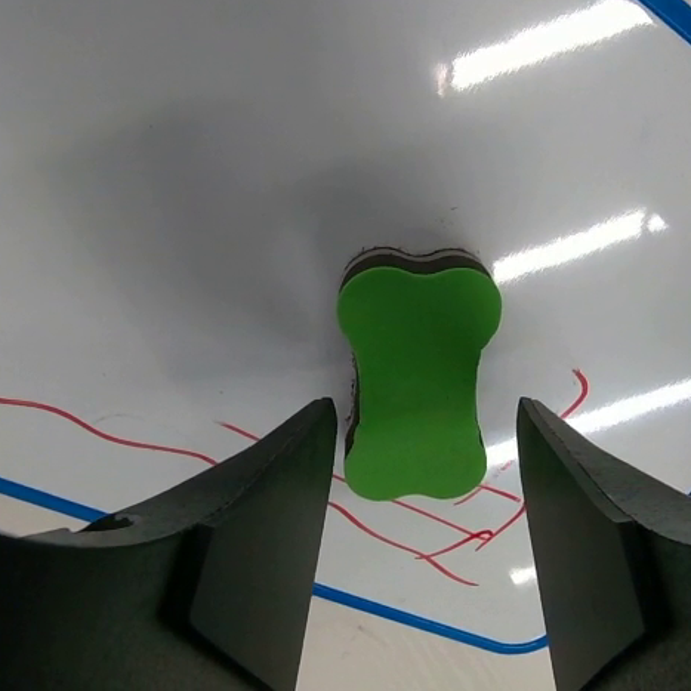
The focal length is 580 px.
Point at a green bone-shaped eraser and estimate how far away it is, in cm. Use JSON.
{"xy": [416, 379], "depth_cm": 14.5}
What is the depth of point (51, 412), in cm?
16.4
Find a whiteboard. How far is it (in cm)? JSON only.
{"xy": [176, 188], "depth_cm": 13.8}
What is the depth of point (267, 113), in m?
0.131
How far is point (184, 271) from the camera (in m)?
0.147
